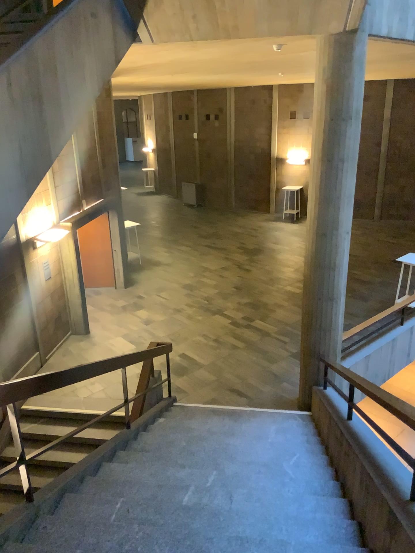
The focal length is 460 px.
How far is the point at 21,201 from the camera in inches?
114

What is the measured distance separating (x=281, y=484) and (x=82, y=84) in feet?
11.7

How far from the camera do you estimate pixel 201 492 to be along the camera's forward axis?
10.6 feet

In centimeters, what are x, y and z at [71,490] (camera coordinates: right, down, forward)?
(-94, 154, 319)

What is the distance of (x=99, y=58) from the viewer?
4.25 m

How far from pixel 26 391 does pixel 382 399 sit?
2083 mm

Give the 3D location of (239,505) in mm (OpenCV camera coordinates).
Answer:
(222, 1568, 3053)

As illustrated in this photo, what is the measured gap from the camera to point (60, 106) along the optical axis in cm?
338

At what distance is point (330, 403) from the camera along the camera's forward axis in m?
4.23

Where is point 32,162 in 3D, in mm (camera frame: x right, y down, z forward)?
(-1133, -706, 2980)

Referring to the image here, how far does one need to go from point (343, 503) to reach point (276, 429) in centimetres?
180

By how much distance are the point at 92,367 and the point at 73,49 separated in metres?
2.47

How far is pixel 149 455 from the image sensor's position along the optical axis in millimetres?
3975

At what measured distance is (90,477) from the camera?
3.41 meters

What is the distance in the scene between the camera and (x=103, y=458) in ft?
12.5

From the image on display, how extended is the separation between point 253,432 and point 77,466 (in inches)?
80.3

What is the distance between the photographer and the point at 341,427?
371 centimetres
